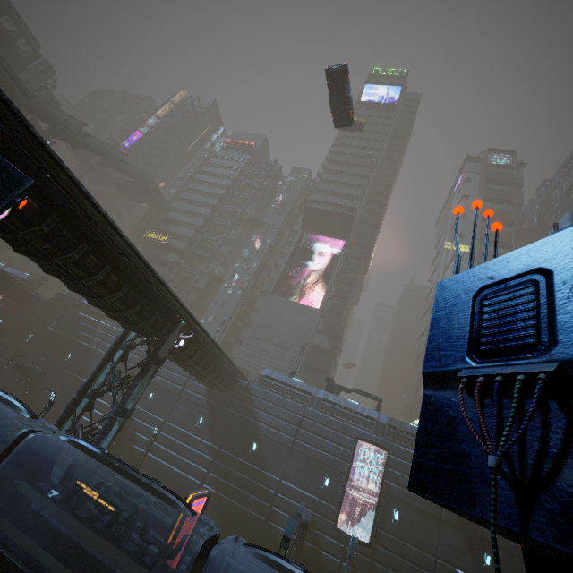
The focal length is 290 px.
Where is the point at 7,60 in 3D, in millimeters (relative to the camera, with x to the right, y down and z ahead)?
(-44717, -36248, 45938)

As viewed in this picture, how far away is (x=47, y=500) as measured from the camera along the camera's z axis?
9.62 m

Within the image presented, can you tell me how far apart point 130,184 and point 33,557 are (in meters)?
60.1

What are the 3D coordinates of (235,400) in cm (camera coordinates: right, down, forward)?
(-492, 1091, 2739)

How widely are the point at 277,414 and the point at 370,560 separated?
1191cm

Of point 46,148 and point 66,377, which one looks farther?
point 66,377

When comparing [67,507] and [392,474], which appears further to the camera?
[392,474]

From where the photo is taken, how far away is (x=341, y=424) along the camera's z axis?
25250mm

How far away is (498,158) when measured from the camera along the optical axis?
6581cm

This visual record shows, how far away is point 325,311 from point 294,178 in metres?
32.8

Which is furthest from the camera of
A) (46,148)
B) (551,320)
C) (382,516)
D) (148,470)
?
(148,470)

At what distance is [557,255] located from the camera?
128 centimetres

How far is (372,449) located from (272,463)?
8.48 m

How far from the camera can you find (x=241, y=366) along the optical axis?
133ft

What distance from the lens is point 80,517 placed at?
31.2 ft

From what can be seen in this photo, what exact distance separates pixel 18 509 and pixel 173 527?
20.0ft

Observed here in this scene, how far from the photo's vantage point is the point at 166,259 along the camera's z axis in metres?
51.0

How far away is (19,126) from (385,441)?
93.6 feet

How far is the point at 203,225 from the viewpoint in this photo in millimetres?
55781

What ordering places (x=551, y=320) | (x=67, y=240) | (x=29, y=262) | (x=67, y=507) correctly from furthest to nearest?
(x=29, y=262)
(x=67, y=507)
(x=67, y=240)
(x=551, y=320)

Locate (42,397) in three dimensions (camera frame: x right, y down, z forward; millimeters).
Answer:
(-25228, 11526, 29625)

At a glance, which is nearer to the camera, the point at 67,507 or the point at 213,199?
the point at 67,507

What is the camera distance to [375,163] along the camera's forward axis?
5862 cm
